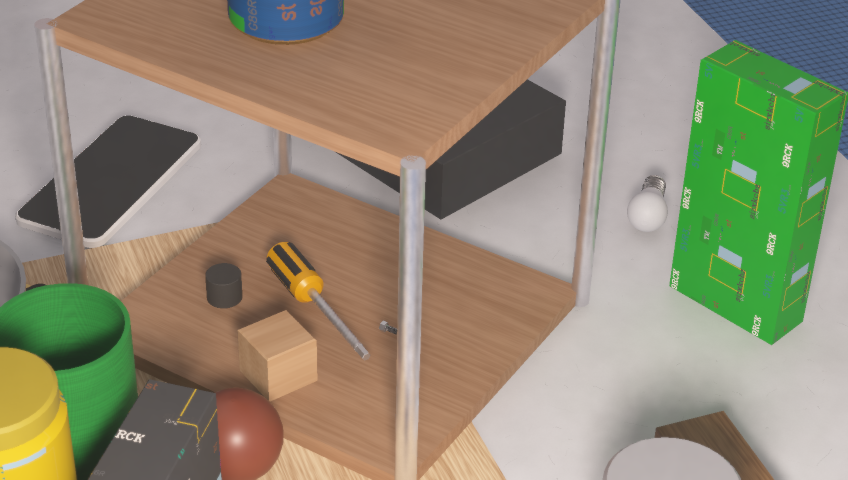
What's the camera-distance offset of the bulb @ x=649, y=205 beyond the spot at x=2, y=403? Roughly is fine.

35 centimeters

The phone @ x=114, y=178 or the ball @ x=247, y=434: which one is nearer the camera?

The ball

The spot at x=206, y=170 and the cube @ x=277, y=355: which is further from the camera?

The spot at x=206, y=170

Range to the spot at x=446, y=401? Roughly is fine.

107 centimeters

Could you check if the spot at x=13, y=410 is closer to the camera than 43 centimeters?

No

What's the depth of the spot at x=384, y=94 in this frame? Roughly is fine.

93 centimeters

